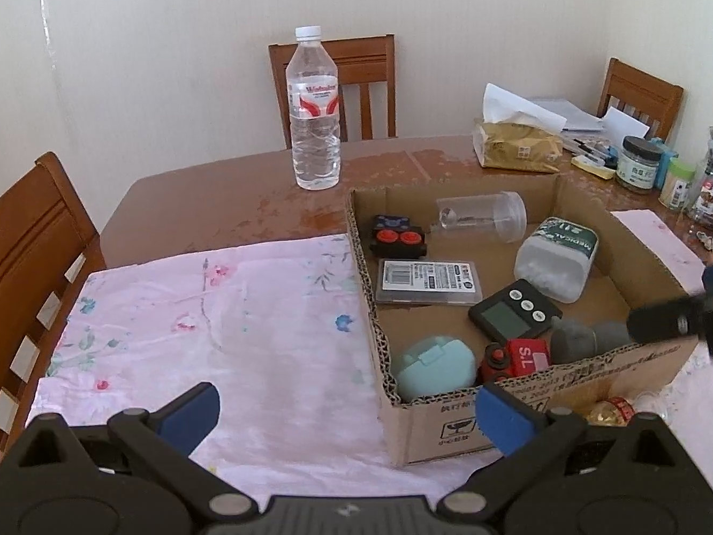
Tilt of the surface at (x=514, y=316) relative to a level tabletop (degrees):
8
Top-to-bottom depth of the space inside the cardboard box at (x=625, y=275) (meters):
0.062
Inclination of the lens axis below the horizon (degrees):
37
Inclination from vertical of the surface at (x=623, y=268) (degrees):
1
